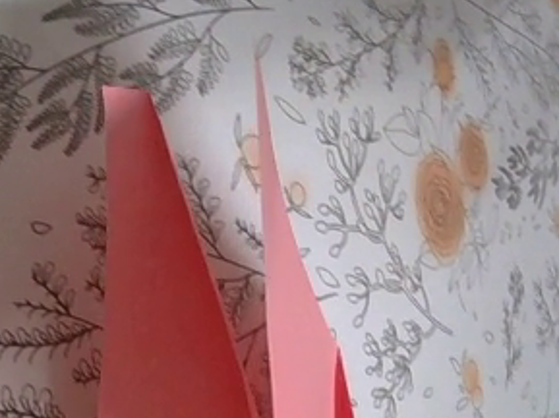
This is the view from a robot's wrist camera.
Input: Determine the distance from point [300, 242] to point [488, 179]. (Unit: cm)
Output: 14.1
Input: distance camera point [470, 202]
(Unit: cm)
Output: 30.2
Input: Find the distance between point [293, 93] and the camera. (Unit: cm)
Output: 21.3
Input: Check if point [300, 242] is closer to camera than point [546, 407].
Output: Yes.
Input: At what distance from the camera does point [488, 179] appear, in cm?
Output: 32.0
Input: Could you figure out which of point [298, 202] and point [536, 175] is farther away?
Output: point [536, 175]
